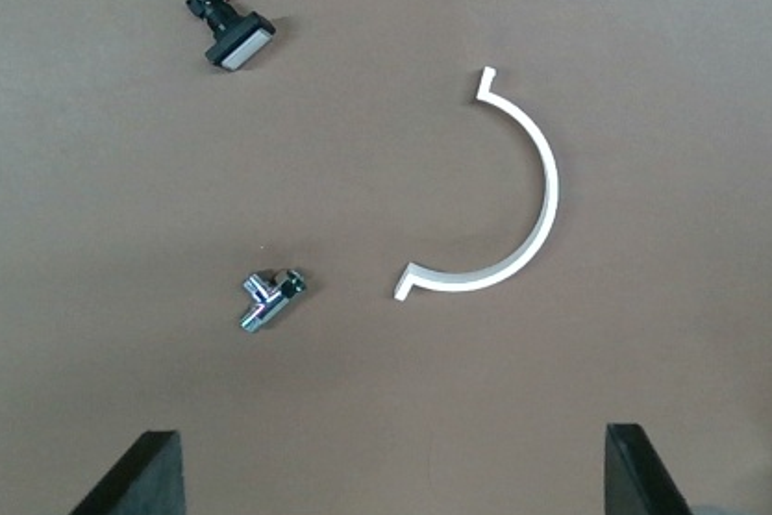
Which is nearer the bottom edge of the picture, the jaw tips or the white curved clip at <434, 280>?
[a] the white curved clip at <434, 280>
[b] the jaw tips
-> b
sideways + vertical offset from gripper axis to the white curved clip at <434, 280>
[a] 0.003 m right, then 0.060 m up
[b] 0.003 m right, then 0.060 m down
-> b
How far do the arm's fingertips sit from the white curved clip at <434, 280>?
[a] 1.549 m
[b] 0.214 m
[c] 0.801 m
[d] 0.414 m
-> d
